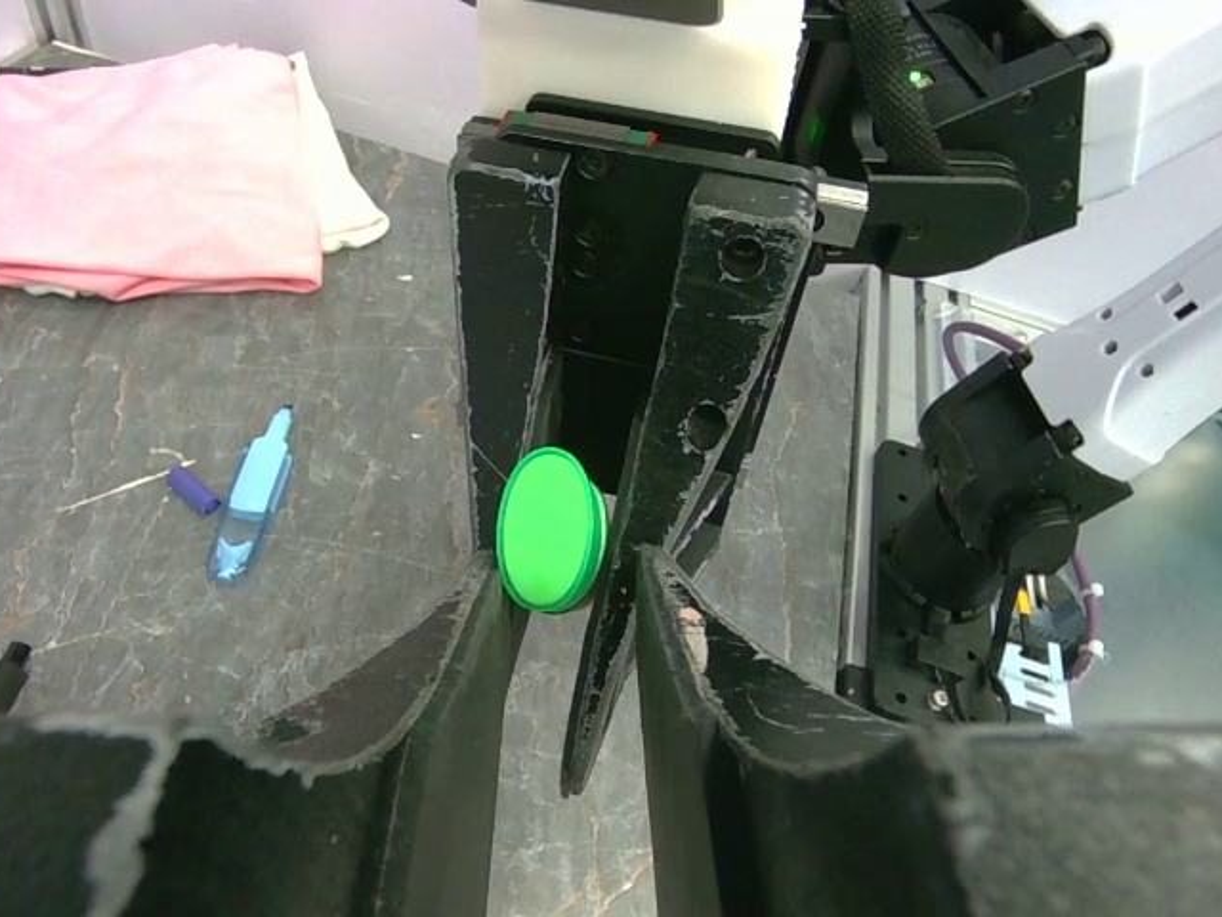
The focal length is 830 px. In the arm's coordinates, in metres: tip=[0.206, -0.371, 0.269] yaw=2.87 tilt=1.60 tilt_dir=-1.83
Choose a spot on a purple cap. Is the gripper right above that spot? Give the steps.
Purple cap: at (184, 482)
Spot straight below the gripper: (482, 906)
Offset right in the image: about -0.172 m
Offset up in the image: about 0.190 m
Image right, in the arm's axes = (cos(yaw), sin(yaw)) = (cos(2.87), sin(2.87)) = (-0.963, 0.268)
Image up, in the arm's axes = (-sin(yaw), cos(yaw)) = (-0.268, -0.963)
Move = offset right * image right + offset up * image up = -0.172 * (-0.963, 0.268) + 0.190 * (-0.268, -0.963) = (0.115, -0.229) m
Target = tip + move = (0.206, -0.371) + (0.115, -0.229) = (0.321, -0.600) m
Distance to move = sqrt(0.115^2 + (-0.229)^2) = 0.256 m
Lined up (within 0.02 m)? 0.256 >= 0.02, so no
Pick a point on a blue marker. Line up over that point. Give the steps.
Blue marker: at (268, 459)
Spot straight below the gripper: (482, 906)
Offset right in the image: about -0.133 m
Offset up in the image: about 0.209 m
Image right, in the arm's axes = (cos(yaw), sin(yaw)) = (cos(2.87), sin(2.87)) = (-0.963, 0.268)
Image up, in the arm's axes = (-sin(yaw), cos(yaw)) = (-0.268, -0.963)
Move = offset right * image right + offset up * image up = -0.133 * (-0.963, 0.268) + 0.209 * (-0.268, -0.963) = (0.072, -0.237) m
Target = tip + move = (0.206, -0.371) + (0.072, -0.237) = (0.278, -0.608) m
Distance to move = sqrt(0.072^2 + (-0.237)^2) = 0.248 m
Already lined up (within 0.02 m)? 0.248 >= 0.02, so no
